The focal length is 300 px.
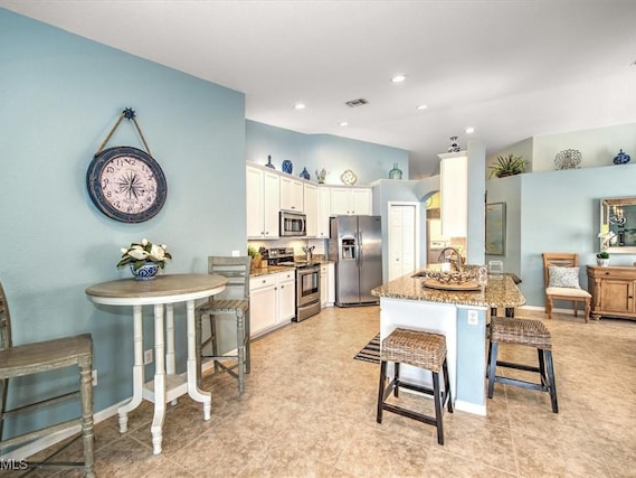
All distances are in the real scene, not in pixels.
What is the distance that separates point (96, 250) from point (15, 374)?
3.41ft

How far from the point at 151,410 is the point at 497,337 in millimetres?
2875

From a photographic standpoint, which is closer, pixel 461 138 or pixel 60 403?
pixel 60 403

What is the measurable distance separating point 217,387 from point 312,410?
95cm

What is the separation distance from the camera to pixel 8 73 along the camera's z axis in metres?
1.94

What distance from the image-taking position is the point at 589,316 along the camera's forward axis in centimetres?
485

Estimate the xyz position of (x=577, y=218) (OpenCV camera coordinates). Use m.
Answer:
(4.34, -0.34, 5.22)

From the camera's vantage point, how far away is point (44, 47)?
6.88ft

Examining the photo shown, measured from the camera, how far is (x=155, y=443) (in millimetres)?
1933

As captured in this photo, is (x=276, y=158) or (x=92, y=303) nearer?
(x=92, y=303)

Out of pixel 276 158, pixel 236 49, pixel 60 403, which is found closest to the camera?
pixel 60 403

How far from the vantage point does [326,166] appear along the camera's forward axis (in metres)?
5.85

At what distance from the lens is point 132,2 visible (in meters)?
2.04

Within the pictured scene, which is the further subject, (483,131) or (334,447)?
(483,131)

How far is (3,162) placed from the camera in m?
1.92

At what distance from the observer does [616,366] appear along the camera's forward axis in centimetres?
321

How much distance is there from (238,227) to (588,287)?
18.5 feet

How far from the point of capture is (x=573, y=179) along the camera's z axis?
523 cm

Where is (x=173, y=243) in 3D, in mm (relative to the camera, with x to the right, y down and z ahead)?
(-1375, 42, 2837)

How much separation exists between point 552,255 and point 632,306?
1170 mm

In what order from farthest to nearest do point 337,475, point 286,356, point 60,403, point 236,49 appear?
point 286,356 → point 236,49 → point 60,403 → point 337,475

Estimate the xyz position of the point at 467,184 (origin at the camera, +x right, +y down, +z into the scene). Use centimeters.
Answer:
(165, -60, 339)

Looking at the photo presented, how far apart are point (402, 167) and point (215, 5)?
534cm
